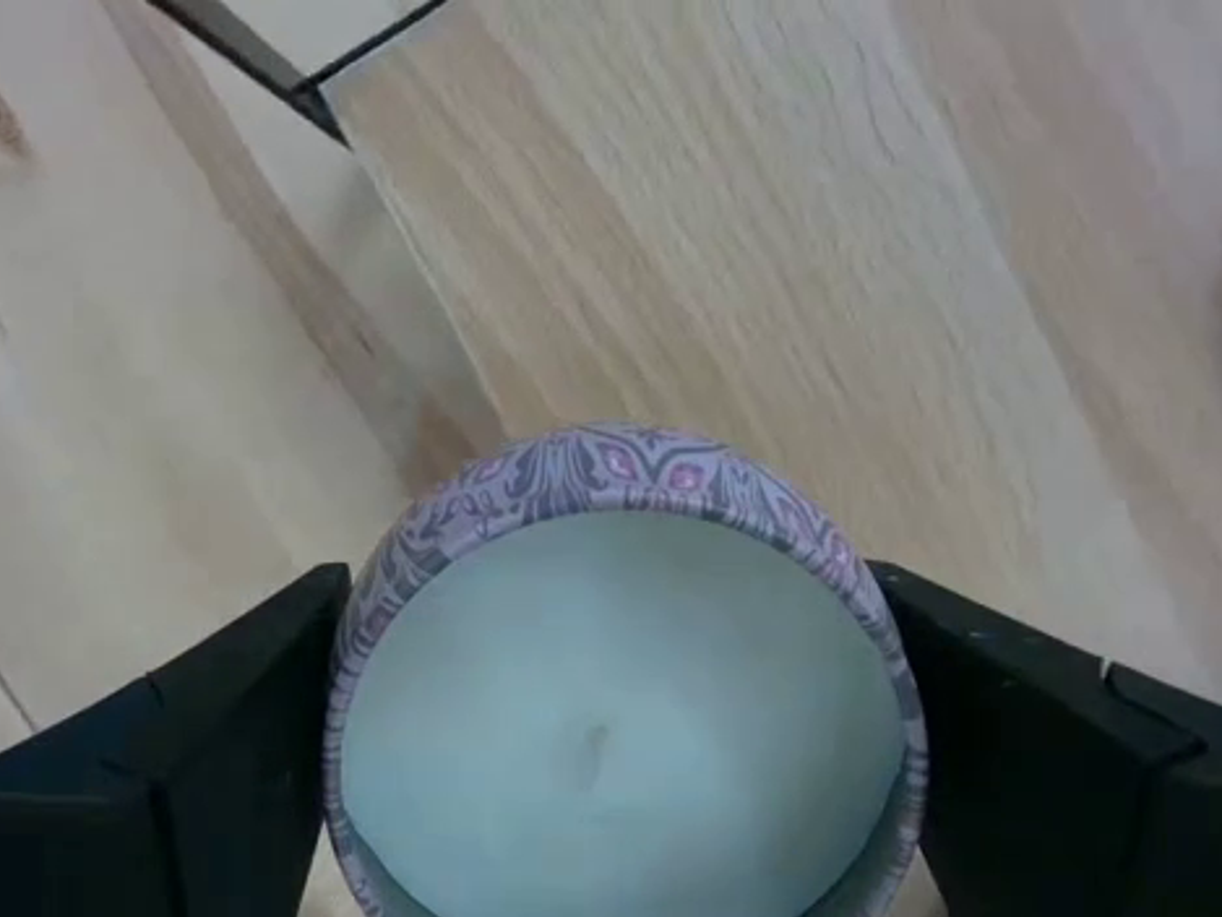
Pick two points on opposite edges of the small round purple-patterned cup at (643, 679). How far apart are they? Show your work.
True span ≈ 5.6 cm
Endpoints: (334, 682), (909, 678)
Apparent span = √((909 - 334)² + (682 - 678)²) = 575 px
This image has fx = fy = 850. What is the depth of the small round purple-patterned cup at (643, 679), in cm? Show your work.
Distance = focal length × true span / apparent span = 850 × 5.6 / 575 = 8.3 cm
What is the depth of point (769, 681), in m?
0.087
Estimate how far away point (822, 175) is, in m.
0.137
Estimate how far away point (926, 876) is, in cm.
15.2
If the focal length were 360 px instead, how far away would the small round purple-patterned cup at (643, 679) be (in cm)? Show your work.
Distance = focal length × true span / apparent span = 360 × 5.6 / 575 = 3.5 cm
